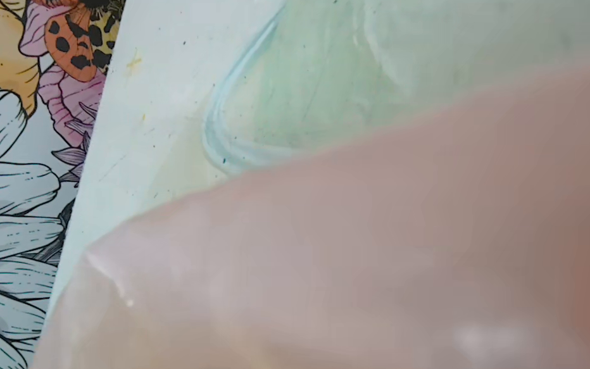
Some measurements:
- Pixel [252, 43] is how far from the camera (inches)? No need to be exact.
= 9
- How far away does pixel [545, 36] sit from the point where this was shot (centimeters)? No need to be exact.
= 12
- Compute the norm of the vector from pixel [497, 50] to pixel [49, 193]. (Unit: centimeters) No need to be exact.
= 40
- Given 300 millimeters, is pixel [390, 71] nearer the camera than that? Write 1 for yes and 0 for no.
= 1
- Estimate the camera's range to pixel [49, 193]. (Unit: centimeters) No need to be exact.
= 40
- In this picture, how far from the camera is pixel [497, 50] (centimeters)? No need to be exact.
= 13
